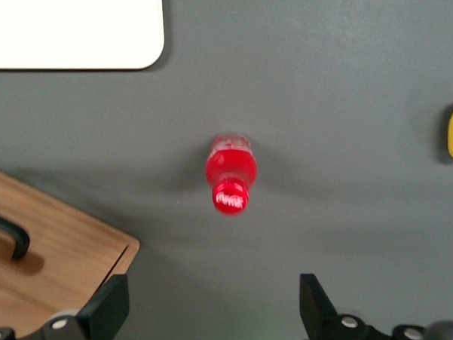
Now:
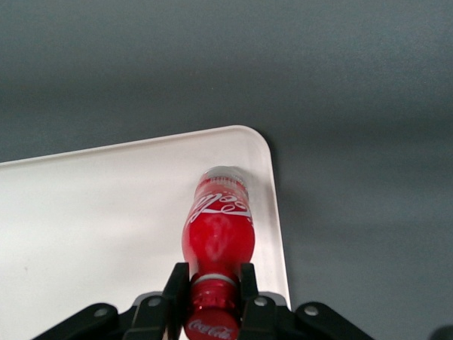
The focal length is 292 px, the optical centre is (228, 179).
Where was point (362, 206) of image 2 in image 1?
out of view
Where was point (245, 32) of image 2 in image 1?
out of view
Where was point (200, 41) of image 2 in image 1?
out of view
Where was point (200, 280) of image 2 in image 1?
moved
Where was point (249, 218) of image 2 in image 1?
moved
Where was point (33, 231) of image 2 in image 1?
out of view
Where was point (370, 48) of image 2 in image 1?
out of view
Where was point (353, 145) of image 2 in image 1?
out of view
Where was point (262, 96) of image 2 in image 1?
out of view
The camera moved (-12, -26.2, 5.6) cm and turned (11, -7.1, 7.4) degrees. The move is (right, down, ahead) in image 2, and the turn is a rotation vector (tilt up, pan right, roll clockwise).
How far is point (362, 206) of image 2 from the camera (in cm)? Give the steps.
In image 1: out of view, so can't triangulate
Depth ≈ 30.5 cm
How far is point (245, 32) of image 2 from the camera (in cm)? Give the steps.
In image 1: out of view, so can't triangulate
Depth ≈ 29.0 cm
